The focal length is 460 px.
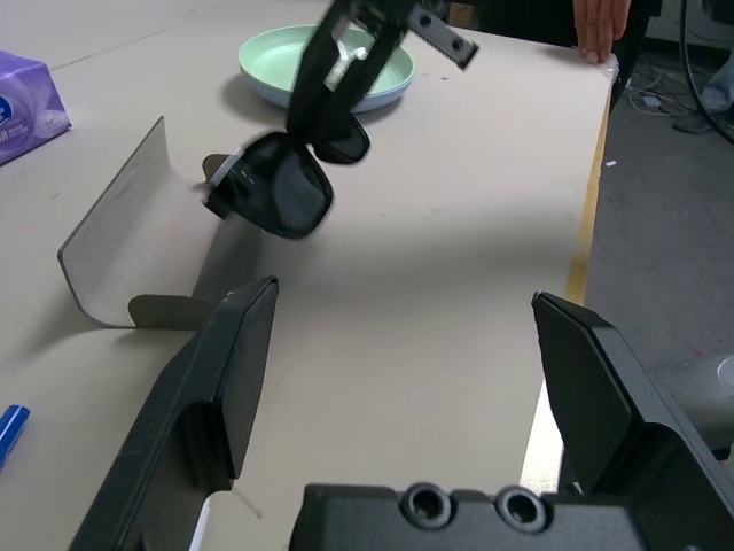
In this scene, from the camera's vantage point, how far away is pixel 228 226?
336mm

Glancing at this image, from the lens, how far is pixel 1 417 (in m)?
0.21

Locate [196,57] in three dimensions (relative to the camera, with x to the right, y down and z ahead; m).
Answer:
(-0.212, -0.276, 0.559)

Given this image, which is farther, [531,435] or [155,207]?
[155,207]

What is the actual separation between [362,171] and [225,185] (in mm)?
195

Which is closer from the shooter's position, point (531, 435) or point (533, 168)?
point (531, 435)

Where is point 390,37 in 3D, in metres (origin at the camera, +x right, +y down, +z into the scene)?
(0.013, -0.131, 0.243)

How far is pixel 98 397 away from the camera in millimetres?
234

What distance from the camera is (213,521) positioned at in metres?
0.20

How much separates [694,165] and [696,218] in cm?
43.1

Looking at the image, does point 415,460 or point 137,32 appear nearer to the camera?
point 415,460

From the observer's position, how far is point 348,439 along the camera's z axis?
0.23 m

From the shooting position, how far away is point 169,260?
309 mm

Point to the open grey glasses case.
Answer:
(126, 241)

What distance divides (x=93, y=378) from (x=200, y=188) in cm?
17.9

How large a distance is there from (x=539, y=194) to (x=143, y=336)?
326 mm

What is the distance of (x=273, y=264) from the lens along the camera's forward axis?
1.021 ft

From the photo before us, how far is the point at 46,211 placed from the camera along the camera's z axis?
0.34m
